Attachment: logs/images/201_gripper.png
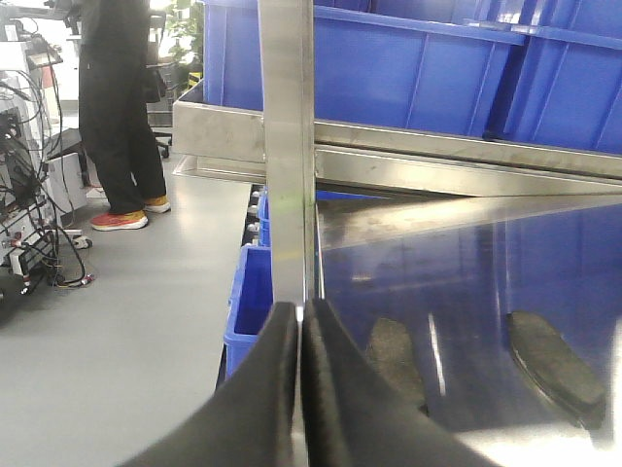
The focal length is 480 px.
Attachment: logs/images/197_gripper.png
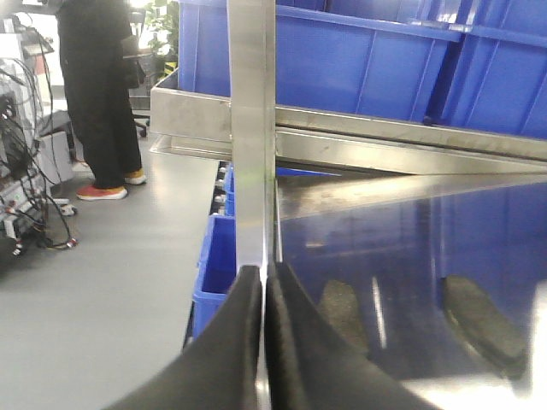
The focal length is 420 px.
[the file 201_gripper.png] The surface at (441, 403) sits 31 centimetres from the camera.
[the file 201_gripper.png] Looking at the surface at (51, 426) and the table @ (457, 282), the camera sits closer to the table @ (457, 282).
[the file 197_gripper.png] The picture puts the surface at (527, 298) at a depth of 37 centimetres.
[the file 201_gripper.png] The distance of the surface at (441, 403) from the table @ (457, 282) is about 16 centimetres.
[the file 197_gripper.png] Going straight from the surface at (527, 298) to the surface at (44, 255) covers 198 centimetres.
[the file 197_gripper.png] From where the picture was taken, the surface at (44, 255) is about 191 centimetres away.
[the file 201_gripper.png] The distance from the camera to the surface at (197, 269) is 210 centimetres.
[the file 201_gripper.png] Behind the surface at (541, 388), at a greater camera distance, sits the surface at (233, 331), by 52 centimetres.
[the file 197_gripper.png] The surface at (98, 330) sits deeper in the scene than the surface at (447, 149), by 80 centimetres.
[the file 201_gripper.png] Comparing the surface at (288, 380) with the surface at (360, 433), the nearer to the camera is the surface at (360, 433).
